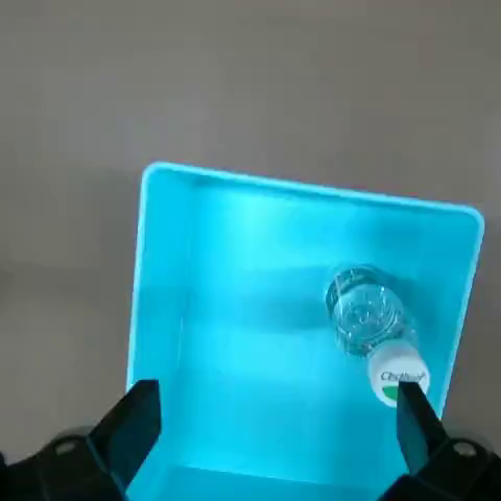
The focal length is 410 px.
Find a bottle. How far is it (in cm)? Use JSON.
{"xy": [374, 324], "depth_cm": 29.3}
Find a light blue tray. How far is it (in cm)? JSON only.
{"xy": [273, 414], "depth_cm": 41.4}
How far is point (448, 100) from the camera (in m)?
0.363
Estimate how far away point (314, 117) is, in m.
0.366
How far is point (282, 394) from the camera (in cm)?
41.0
